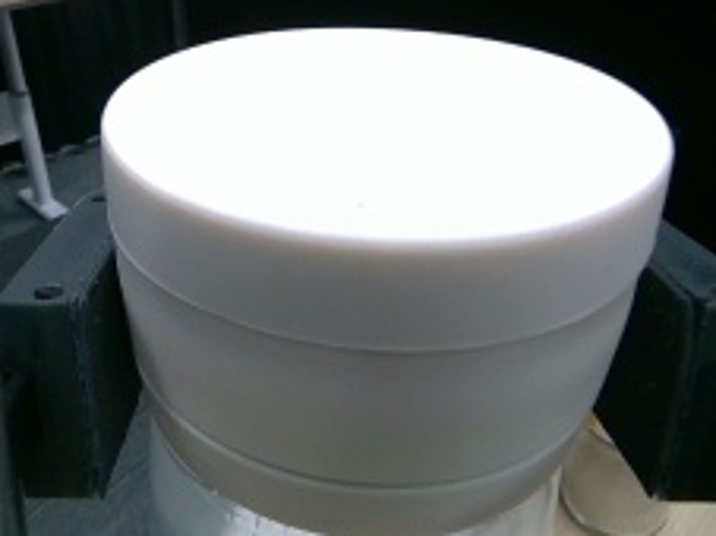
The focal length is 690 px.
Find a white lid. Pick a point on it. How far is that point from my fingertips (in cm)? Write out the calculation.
Where the fingertips would meet: pixel (348, 239), depth ~ 11.4 cm
White lid: pixel (386, 184), depth ~ 6.3 cm
Ahead = object depth - fingertip depth = 6.3 - 11.4 = -5.1 cm
Right of the fingertips ~ -0.1 cm
Down from the fingertips ~ -0.8 cm
Total distance = sqrt(ahead**2 + right**2 + down**2) = sqrt((-5.1)**2 + (-0.1)**2 + (-0.8)**2) = 5.2 cm
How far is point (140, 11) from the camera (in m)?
2.17
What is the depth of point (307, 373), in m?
0.06
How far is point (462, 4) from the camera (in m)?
1.02
